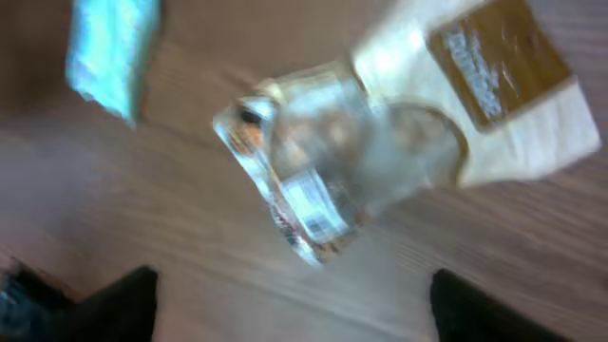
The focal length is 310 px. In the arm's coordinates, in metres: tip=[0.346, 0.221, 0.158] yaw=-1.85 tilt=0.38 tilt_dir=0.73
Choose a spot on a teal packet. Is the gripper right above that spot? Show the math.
Teal packet: at (115, 24)
Spot straight below the gripper: (367, 168)
Gap right in the image: about -0.225 m
Gap up in the image: about 0.118 m
Image right, in the arm's axes = (cos(yaw), sin(yaw)) = (cos(-1.85), sin(-1.85)) = (-0.276, -0.961)
Image up, in the arm's axes = (-sin(yaw), cos(yaw)) = (0.961, -0.276)
Move = gap right * image right + gap up * image up = -0.225 * (-0.276, -0.961) + 0.118 * (0.961, -0.276) = (0.175, 0.184) m
Target = tip + move = (0.346, 0.221) + (0.175, 0.184) = (0.521, 0.405) m
Length of the move = sqrt(0.175^2 + 0.184^2) = 0.254 m
Lined up (within 0.02 m)? 0.254 >= 0.02, so no
